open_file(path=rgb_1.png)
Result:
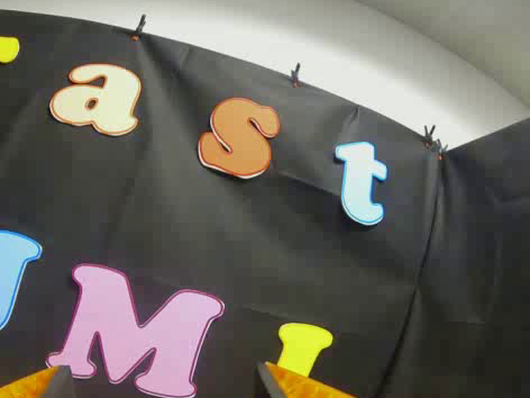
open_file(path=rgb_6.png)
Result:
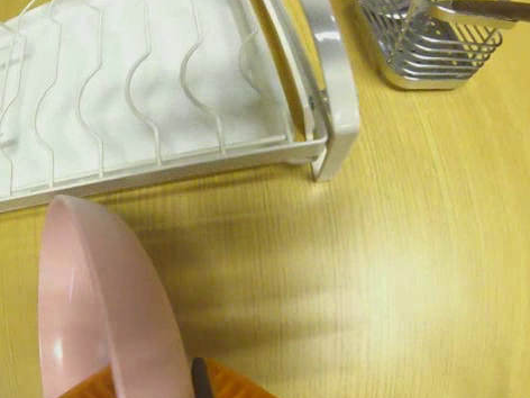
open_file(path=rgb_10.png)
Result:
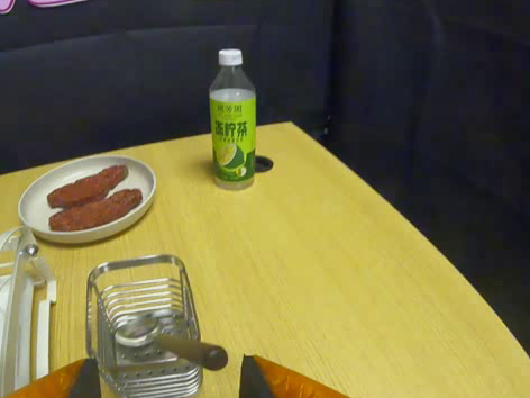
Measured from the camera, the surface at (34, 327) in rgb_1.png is 62.5 cm away.
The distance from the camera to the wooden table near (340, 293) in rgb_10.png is 35.1 cm.
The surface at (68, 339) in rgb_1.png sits 64.6 cm from the camera.
